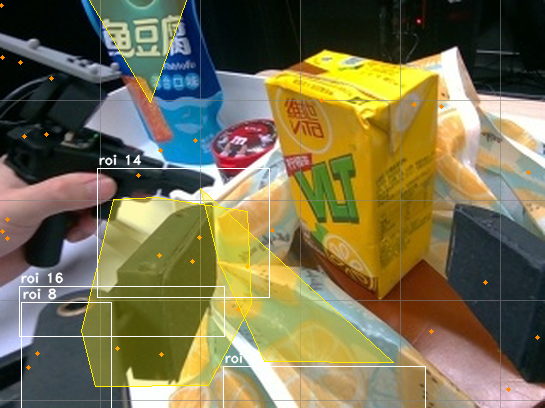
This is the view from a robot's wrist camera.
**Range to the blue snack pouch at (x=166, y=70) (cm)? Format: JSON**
{"estimate_cm": 38.4}

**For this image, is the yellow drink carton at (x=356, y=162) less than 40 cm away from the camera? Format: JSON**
{"estimate": true}

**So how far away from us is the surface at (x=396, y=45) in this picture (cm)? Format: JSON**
{"estimate_cm": 183.0}

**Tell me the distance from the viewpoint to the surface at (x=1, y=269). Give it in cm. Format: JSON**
{"estimate_cm": 29.2}

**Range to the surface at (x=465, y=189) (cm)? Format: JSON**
{"estimate_cm": 15.7}

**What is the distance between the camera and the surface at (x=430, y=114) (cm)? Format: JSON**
{"estimate_cm": 14.4}

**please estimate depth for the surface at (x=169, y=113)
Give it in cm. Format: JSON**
{"estimate_cm": 41.0}

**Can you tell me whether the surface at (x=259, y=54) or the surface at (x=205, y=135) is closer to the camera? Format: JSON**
{"estimate": "surface at (x=205, y=135)"}

